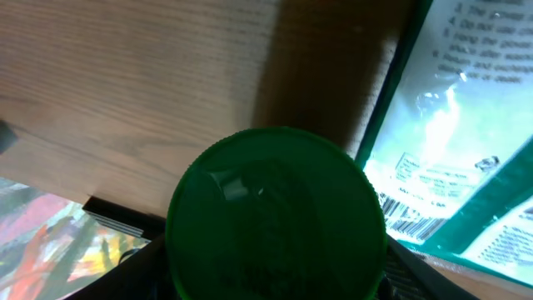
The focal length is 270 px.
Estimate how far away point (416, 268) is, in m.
0.065
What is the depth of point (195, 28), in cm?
11.8
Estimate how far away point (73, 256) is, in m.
0.828
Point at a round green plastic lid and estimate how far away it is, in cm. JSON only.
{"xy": [275, 212], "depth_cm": 7.7}
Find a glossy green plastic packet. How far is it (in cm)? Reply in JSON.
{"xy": [440, 108], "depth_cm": 9.6}
